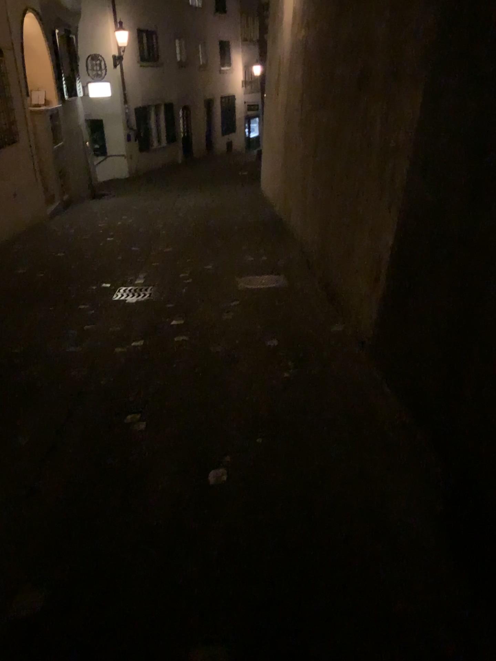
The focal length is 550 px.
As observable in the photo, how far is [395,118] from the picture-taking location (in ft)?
9.15

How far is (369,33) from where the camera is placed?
3.28 meters

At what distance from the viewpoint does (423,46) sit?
2.33 m

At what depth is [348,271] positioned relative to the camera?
12.9ft

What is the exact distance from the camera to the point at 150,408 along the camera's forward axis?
2977mm

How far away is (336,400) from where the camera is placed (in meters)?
2.92

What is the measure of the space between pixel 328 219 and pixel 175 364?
1986 millimetres

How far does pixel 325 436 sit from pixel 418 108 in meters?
1.52

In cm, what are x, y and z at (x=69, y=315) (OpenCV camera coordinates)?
(-149, -7, 460)

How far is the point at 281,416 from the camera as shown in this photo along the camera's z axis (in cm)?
280

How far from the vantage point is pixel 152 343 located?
12.9 feet

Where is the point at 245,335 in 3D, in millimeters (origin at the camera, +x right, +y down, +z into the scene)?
(-11, 90, 3977)

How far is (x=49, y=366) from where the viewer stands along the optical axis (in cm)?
359

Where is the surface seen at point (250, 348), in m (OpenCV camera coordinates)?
(0.02, 0.17, 3.72)
